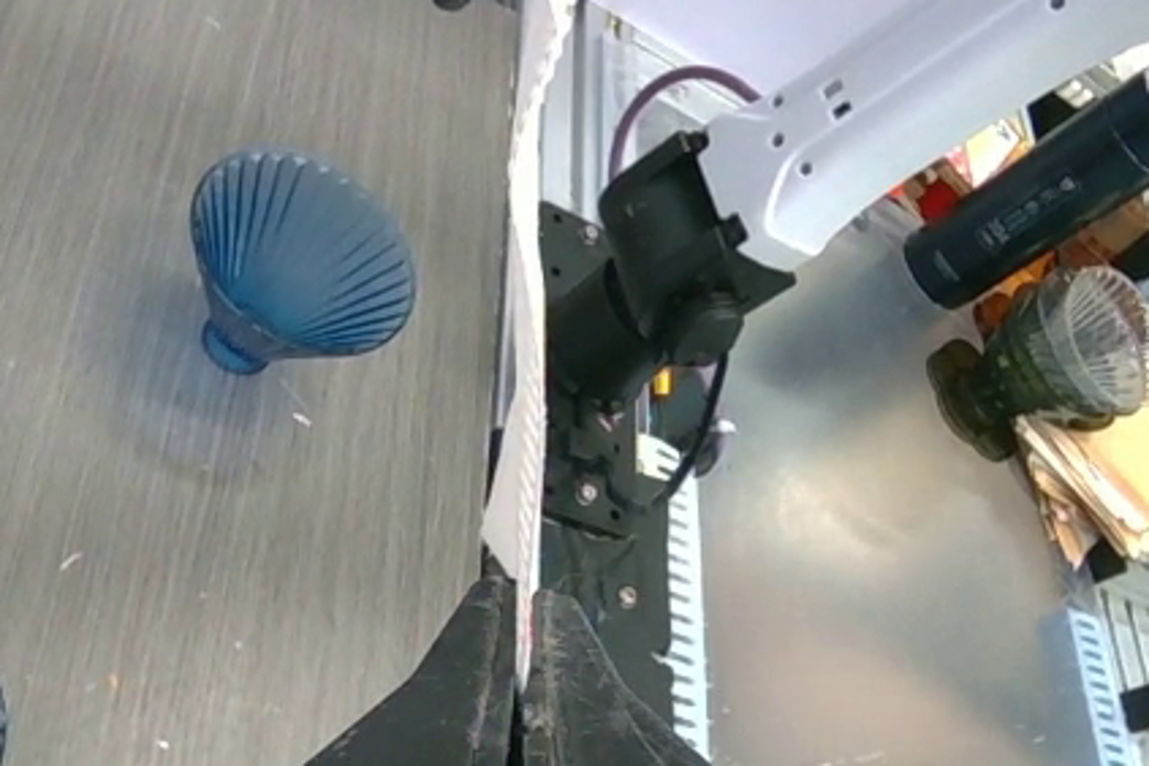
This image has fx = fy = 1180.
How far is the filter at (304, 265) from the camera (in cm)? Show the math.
True size ≈ 8.3 cm
Opposite edges: (294, 152), (312, 355)
Size in the image = √((312 − 294)² + (355 − 152)²) = 204 px
Depth = focal length × true size ÷ size in the image = 1180 × 8.3 ÷ 204 = 48.0 cm
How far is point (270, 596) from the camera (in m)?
0.48
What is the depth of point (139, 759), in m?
0.42
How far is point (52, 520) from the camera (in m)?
0.44
